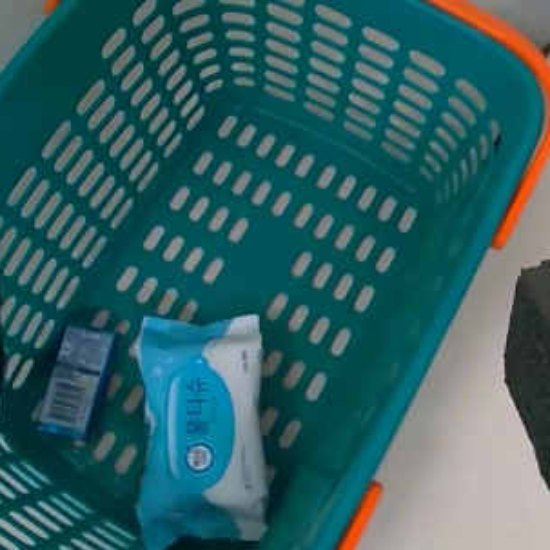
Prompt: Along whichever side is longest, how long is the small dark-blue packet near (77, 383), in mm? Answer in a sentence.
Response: The span of the small dark-blue packet near (77, 383) along its longest direction is 75 millimetres.

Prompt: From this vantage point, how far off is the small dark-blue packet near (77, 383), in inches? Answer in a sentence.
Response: In camera coordinates, the small dark-blue packet near (77, 383) has a depth of 19.3 inches.

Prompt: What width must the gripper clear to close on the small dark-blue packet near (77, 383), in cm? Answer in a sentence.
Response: Side to side, the width of the small dark-blue packet near (77, 383) is about 3.6 centimetres.

